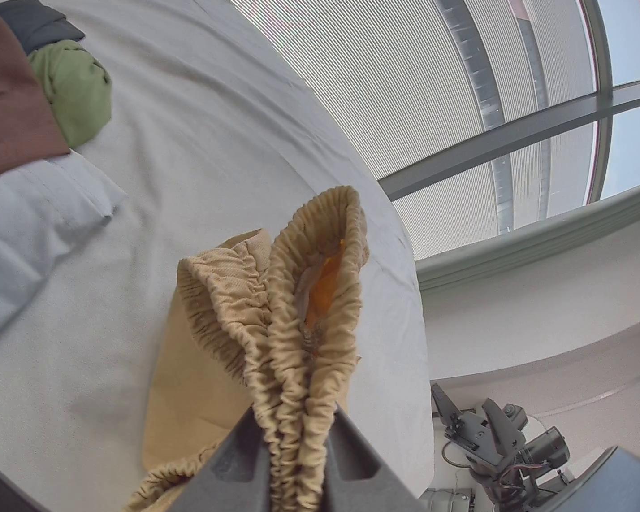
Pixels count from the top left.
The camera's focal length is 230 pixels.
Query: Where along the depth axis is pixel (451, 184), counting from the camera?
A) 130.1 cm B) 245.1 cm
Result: A)
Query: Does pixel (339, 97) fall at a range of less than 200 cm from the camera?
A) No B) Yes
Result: B)
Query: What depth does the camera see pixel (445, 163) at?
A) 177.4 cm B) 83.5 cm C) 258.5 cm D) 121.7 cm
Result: D)
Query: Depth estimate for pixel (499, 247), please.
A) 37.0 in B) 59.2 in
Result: B)
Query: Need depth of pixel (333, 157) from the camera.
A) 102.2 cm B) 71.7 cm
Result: B)
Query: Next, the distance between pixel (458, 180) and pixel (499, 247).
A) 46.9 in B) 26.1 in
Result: B)
